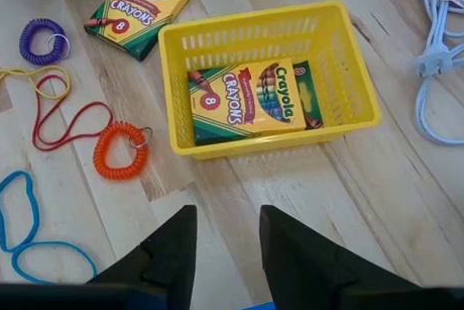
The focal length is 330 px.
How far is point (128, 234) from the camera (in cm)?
27.8
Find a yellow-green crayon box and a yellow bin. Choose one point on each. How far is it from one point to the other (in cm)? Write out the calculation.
Yellow-green crayon box: pixel (244, 96), depth: about 29.3 cm
Yellow bin: pixel (305, 32), depth: about 28.6 cm
Offset in the image plane: about 7.6 cm
Depth offset = 29.3 - 28.6 = 0.7 cm
Total distance = sqrt(offset in the image plane^2 + depth offset^2) = sqrt(7.6^2 + 0.7^2) = 7.6 cm
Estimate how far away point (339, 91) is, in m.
0.275
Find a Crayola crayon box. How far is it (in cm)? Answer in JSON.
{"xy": [143, 4], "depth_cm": 33.4}
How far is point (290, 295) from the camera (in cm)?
7.9
